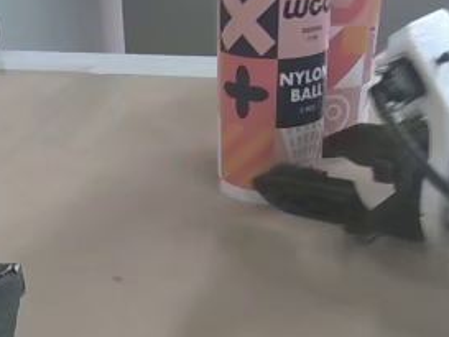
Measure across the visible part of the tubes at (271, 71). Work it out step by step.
Actual size ≈ 7.0 cm
Opposite edges: (217, 71), (326, 71)
Size in the image = 326 − 217 = 109 px
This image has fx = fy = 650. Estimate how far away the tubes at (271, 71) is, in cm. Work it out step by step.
Depth = focal length × actual size / size in the image = 650 × 7.0 / 109 = 41.7 cm
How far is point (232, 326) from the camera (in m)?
0.308
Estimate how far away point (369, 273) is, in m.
0.347
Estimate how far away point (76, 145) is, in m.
0.524
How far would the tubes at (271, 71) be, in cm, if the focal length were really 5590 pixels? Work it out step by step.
Depth = focal length × actual size / size in the image = 5590 × 7.0 / 109 = 359.0 cm
